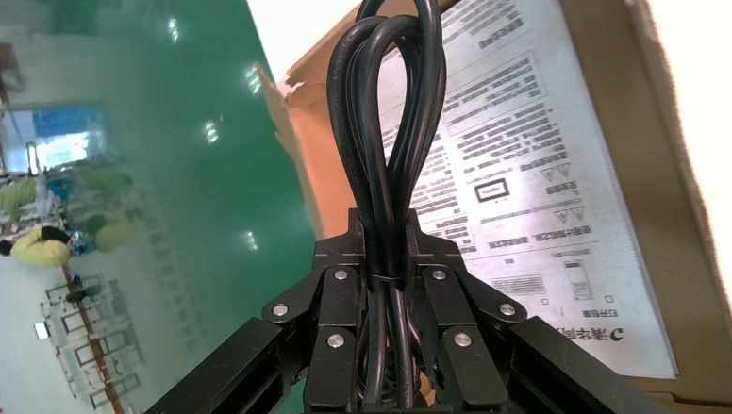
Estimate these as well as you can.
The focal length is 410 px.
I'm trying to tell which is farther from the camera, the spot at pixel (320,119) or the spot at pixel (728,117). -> the spot at pixel (320,119)
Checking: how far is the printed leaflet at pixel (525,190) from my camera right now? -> about 8.8 inches
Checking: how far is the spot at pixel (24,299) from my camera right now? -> about 137.2 inches
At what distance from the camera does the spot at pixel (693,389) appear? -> about 7.5 inches
